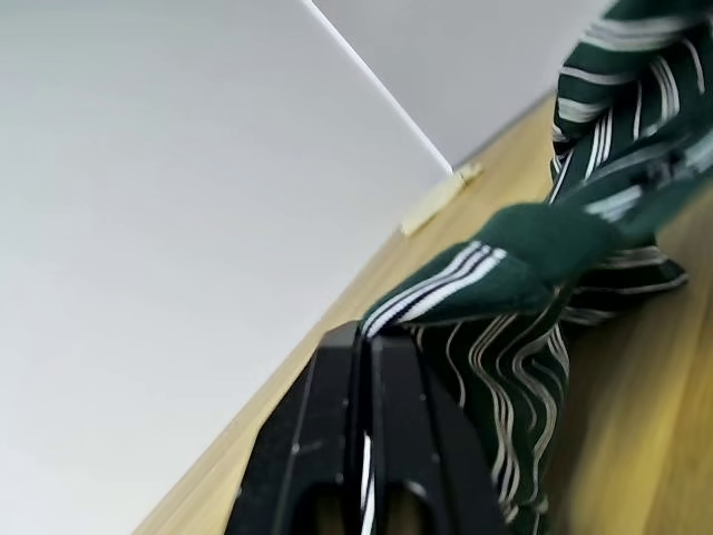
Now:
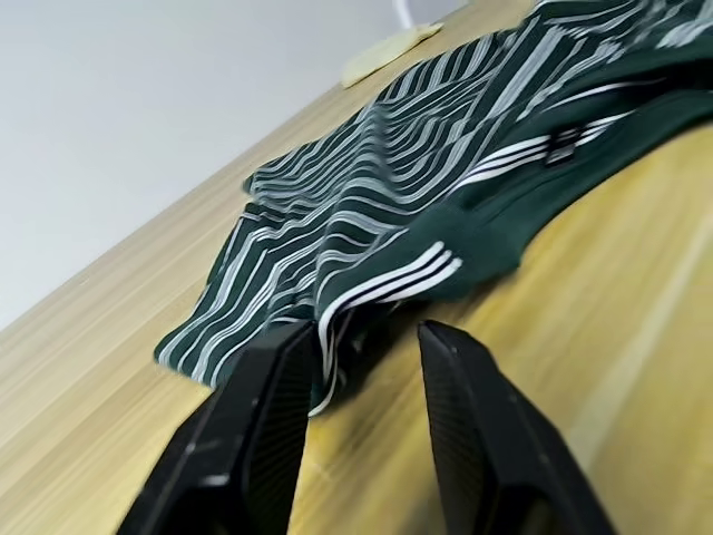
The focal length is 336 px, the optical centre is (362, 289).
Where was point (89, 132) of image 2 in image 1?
[224, 336]
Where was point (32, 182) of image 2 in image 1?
[183, 390]
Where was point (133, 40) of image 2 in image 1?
[250, 257]
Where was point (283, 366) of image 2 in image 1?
on the gripper
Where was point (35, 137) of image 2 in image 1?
[184, 353]
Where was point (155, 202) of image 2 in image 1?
[276, 381]
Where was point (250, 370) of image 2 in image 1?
on the gripper
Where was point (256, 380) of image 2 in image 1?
on the gripper
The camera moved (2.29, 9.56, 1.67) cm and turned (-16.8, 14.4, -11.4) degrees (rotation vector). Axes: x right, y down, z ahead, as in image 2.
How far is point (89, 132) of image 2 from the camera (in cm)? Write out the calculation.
Same point in image 1: (224, 336)
Lens distortion: small
Without the rotation = (224, 336) rotated by (16.8, -14.4, 11.4) degrees = (111, 194)
Disparity in y = 194 - 132 = 62 px
Pixels from centre = 194 - 289 = -95 px
Depth = (focal length · move down - pixels from centre · move ahead) / disparity = (336 · 9.56 - (-95) · 1.67) / 62 = (3212.16 - (-158.65)) / 62 = 3370.81 / 62 = 54.4 cm
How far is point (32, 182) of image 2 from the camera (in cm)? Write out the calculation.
Same point in image 1: (183, 390)
Lens distortion: small
Without the rotation = (183, 390) rotated by (16.8, -14.4, 11.4) degrees = (53, 246)
Disparity in y = 246 - 182 = 64 px
Pixels from centre = 246 - 289 = -43 px
Depth = (focal length · move down - pixels from centre · move ahead) / disparity = (336 · 9.56 - (-43) · 1.67) / 64 = (3212.16 - (-71.81)) / 64 = 3283.97 / 64 = 51.3 cm
